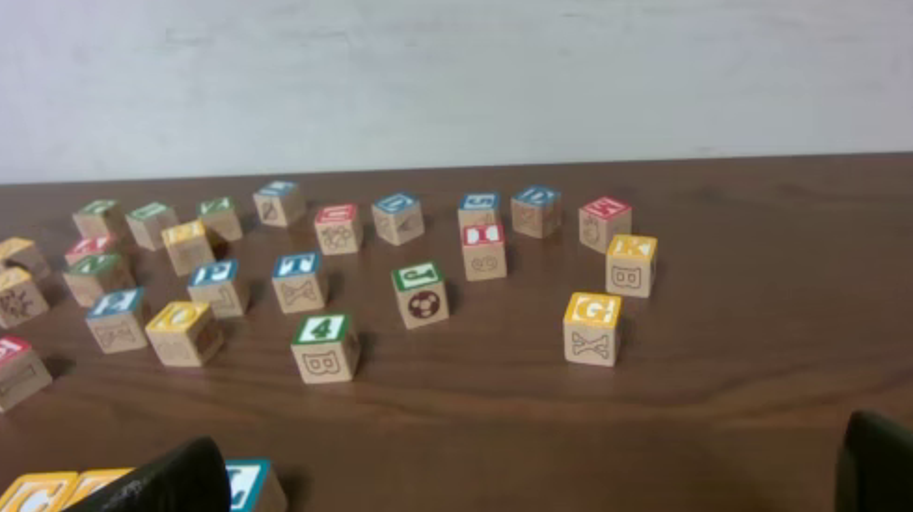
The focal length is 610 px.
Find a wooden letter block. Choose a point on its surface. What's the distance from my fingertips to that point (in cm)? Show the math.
Where the fingertips would meet: at (516, 481), depth ≈ 9.5 cm
Wooden letter block: at (591, 315), depth ≈ 34.6 cm
Forward = object depth - fingertip depth = 34.6 - 9.5 = 25.1 cm
Right of the fingertips ≈ 4.2 cm
Down from the fingertips ≈ -0.3 cm
Straight-line distance = sqrt(forward^2 + right^2 + down^2) = sqrt(25.1^2 + 4.2^2 + (-0.3)^2) = 25.5 cm
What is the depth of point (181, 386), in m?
0.368
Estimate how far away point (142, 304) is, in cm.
40.6
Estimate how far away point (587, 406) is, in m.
0.328
